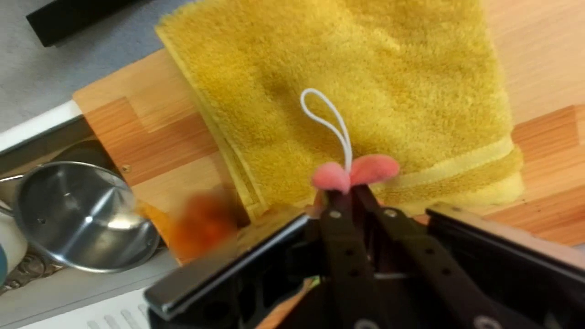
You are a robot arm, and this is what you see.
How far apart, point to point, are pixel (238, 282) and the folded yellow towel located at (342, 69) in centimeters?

about 14.5 centimetres

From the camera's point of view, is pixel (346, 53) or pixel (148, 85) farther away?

pixel (148, 85)

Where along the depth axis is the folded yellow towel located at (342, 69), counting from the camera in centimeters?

about 20.0 centimetres

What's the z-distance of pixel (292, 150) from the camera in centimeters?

about 22.8 centimetres

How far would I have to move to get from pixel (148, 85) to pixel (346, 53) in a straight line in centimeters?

about 13.4 centimetres

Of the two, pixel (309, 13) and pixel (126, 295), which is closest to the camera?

pixel (309, 13)

